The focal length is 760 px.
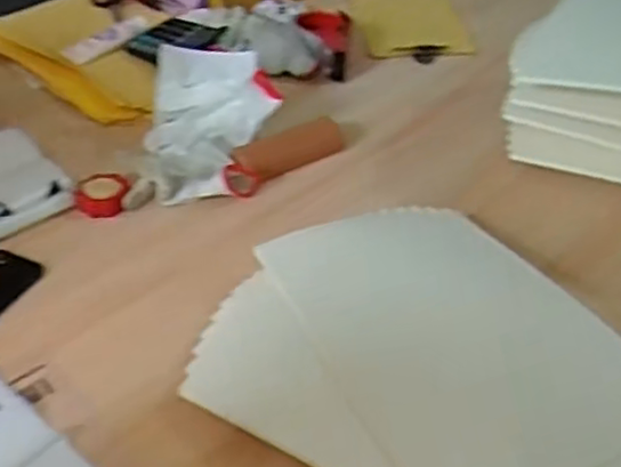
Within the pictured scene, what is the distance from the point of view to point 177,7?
130.2cm

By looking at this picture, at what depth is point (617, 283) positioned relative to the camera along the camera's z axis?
0.831 meters

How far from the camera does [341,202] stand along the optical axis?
953mm

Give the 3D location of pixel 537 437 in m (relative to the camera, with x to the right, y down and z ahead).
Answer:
(0.183, 0.165, 0.615)

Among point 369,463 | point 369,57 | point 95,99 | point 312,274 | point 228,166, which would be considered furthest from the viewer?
point 369,57

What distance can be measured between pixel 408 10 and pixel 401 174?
1.463ft

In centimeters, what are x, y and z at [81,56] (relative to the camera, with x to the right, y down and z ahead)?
(-34.5, -26.7, 113.4)

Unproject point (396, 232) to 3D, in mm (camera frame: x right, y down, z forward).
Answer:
(80, -1, 709)

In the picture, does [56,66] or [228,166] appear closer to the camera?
[228,166]

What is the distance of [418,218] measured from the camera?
714 millimetres

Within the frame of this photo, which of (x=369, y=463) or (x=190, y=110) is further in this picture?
(x=190, y=110)

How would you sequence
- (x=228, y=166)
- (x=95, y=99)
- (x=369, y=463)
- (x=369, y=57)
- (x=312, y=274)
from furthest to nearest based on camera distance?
(x=369, y=57) → (x=95, y=99) → (x=228, y=166) → (x=312, y=274) → (x=369, y=463)

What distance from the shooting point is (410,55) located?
1.208 m

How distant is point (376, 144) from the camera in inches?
40.55

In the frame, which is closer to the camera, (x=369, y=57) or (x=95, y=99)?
(x=95, y=99)

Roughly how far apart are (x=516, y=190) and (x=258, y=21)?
527mm

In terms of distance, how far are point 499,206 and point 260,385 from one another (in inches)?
15.60

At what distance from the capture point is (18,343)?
762 millimetres

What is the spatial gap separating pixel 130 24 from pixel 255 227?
483 millimetres

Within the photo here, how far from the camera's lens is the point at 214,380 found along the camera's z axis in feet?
2.308

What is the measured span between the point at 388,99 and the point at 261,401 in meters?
0.574

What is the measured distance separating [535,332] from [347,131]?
1.520 feet

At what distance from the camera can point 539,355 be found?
652 millimetres
